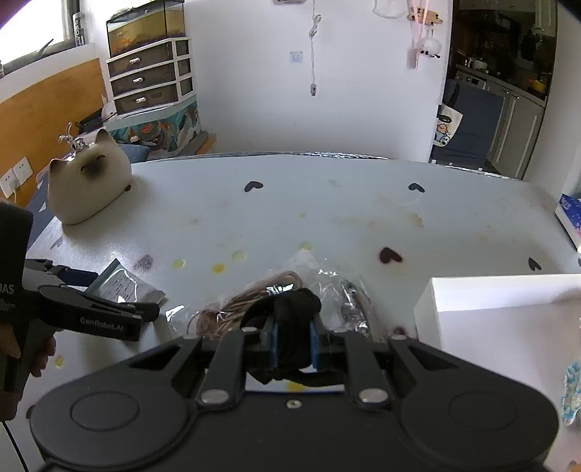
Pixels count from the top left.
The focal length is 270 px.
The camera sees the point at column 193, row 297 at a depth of 25.9 centimeters.
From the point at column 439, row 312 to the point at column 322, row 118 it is 113.0 centimeters.
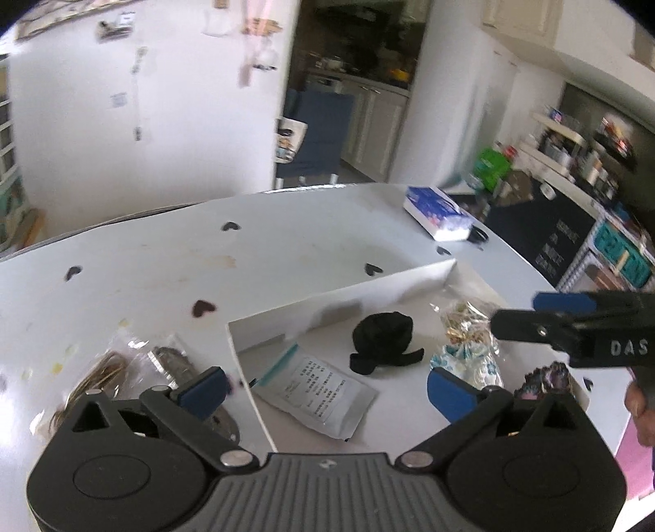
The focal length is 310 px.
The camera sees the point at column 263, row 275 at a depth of 38.6 centimeters.
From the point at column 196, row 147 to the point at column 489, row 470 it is 134.3 centimeters.
